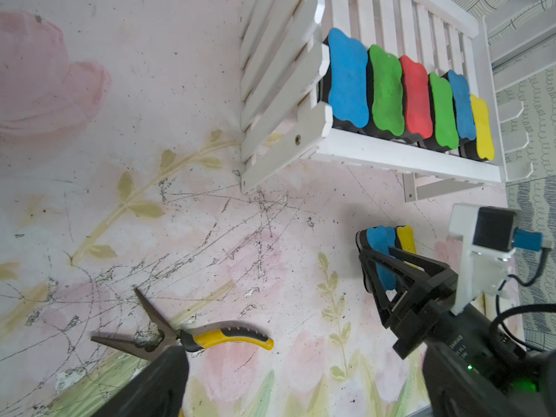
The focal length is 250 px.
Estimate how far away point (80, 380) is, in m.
0.207
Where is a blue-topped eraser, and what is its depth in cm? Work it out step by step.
Location: (349, 54)
Edges: (347, 36), (349, 120)
Span in the image = √((349 − 347)² + (120 − 36)²) = 84 px
Physical span ≈ 6.6 cm
Depth = focal length × physical span / span in the image = 250 × 6.6 / 84 = 19.6 cm
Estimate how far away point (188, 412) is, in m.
0.241
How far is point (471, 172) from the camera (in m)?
0.279
